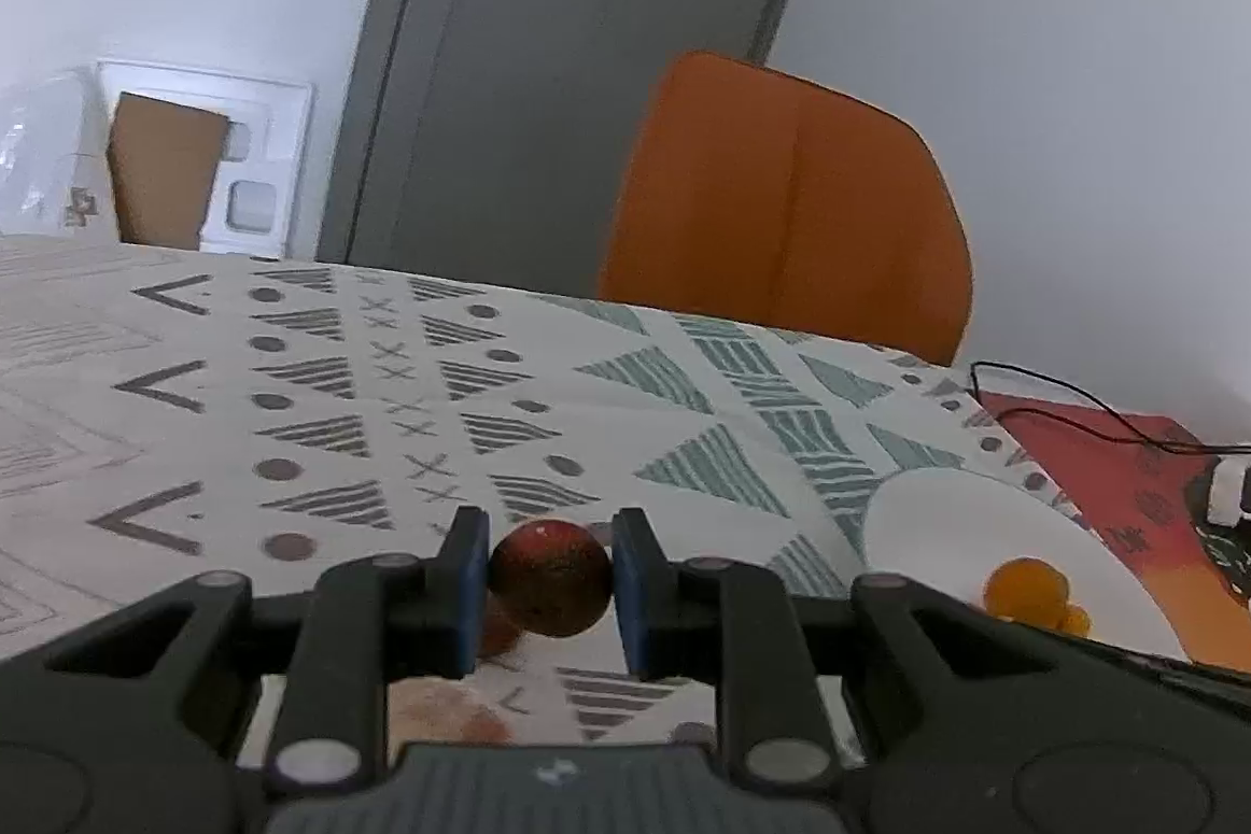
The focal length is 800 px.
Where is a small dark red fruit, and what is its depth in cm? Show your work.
Pixel: (547, 568)
Endpoints: (519, 527), (587, 629)
Apparent span = sqrt((587 - 519)**2 + (629 - 527)**2) = 123 px
True span ~ 2.1 cm
Depth = focal length * true span / apparent span = 800 * 2.1 / 123 = 13.7 cm
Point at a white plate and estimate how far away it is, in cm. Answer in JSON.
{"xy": [941, 529], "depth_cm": 36.1}
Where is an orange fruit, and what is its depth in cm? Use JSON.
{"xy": [1031, 593], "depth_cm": 31.0}
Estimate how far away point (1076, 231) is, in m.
0.958
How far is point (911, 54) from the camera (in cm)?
129.8
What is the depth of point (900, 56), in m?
1.323
